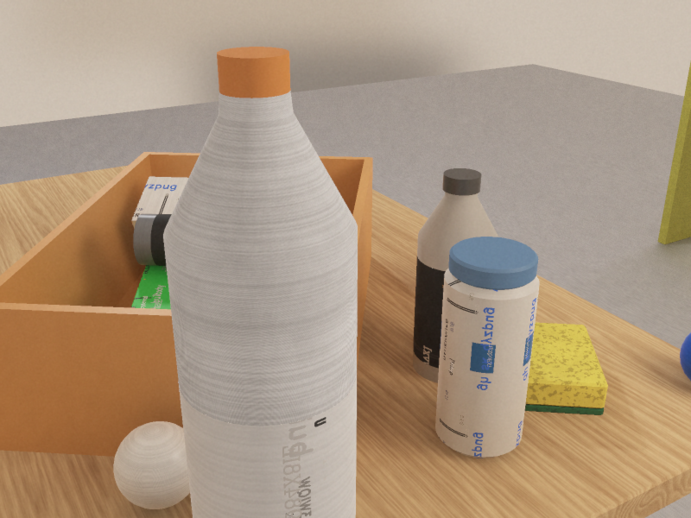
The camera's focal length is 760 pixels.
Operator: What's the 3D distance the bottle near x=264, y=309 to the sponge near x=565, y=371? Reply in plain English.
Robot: 369 mm or so.
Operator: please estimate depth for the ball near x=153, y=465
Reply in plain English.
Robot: It's 480 mm away.
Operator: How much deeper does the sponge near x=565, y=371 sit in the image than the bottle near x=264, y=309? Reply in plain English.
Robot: By about 295 mm.
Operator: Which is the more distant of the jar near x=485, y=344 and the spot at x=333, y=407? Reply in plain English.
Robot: The jar near x=485, y=344 sits farther back.
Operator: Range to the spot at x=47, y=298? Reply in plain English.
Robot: Roughly 621 mm from the viewpoint.
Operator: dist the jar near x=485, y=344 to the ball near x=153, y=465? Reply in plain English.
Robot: About 230 mm.
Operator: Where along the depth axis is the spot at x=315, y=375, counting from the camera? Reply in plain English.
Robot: It's roughly 337 mm from the lens.
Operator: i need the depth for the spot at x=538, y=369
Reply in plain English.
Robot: I'd say 613 mm.
